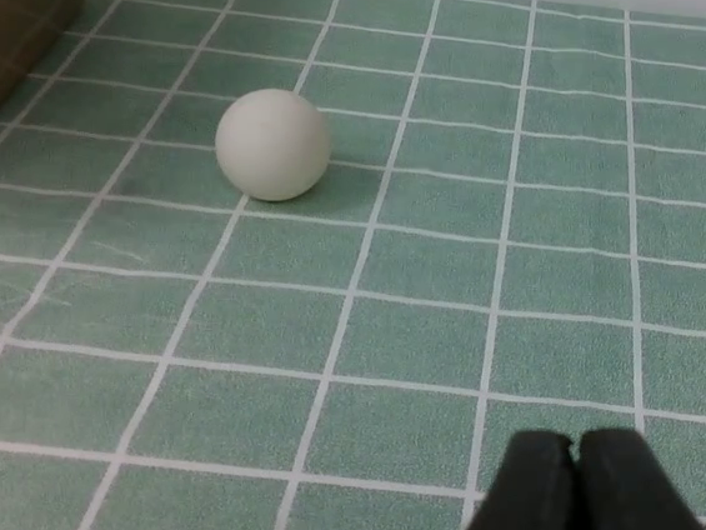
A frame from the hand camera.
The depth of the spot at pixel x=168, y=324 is 375 mm.
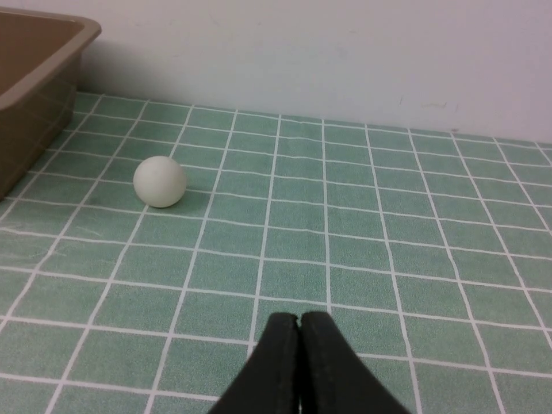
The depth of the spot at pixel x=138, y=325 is 316 mm.
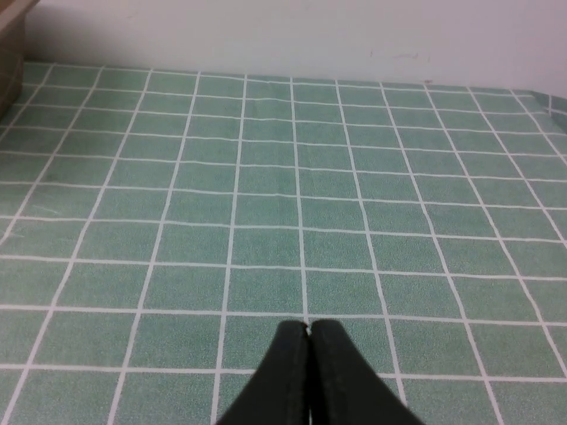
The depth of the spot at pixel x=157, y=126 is 483 mm.
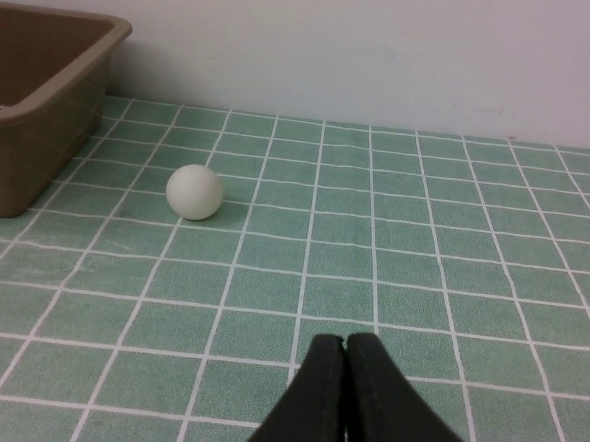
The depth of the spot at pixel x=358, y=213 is 449 mm.
